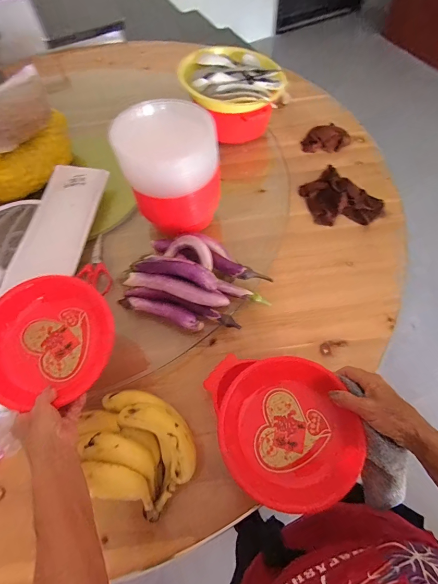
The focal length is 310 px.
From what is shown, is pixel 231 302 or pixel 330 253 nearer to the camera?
pixel 231 302

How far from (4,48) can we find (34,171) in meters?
0.760

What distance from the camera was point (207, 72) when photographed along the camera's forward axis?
72.8cm

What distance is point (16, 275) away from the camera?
60.3cm

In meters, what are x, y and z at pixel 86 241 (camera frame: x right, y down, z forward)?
(-0.275, -0.106, 0.645)

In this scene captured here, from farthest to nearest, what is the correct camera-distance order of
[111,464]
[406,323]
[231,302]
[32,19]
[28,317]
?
[406,323] > [32,19] > [231,302] > [28,317] > [111,464]

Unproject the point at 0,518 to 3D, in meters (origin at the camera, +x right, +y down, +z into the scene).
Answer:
(-0.330, 0.342, 0.469)

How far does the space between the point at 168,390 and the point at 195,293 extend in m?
0.183

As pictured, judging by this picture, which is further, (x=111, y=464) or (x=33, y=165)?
(x=33, y=165)

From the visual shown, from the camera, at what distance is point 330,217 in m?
0.686

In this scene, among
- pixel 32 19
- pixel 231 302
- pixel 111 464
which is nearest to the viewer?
pixel 111 464

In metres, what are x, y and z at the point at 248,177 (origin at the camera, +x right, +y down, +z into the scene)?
(0.076, -0.291, 0.785)

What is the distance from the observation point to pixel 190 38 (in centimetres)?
193.3

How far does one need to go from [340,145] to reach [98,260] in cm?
65.5

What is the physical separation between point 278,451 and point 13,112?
0.798m

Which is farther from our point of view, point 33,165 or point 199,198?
point 33,165

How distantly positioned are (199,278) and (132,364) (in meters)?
0.266

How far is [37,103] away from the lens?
0.651 m

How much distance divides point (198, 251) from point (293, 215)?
0.866ft

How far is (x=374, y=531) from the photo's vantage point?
40.7 cm

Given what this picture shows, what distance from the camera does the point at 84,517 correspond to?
0.321 metres

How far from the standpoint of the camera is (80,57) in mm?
1097

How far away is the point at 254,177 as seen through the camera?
0.780m
